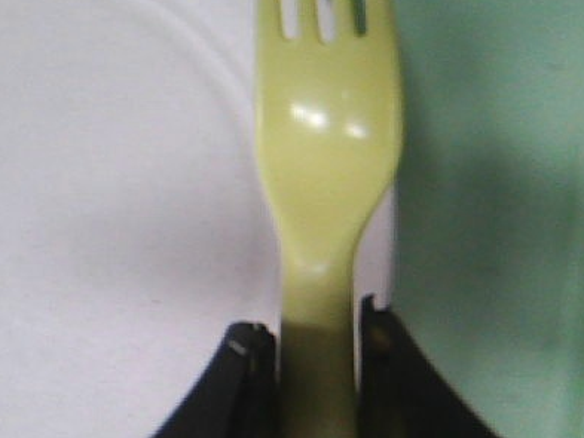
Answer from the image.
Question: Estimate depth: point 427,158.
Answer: Maybe 8.6 inches.

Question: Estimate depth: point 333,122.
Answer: Maybe 4.5 inches.

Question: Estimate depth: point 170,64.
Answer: Maybe 8.4 inches.

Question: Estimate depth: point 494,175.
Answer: Maybe 8.6 inches.

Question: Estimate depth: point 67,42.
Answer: Maybe 8.3 inches.

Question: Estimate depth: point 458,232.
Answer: Maybe 8.7 inches.

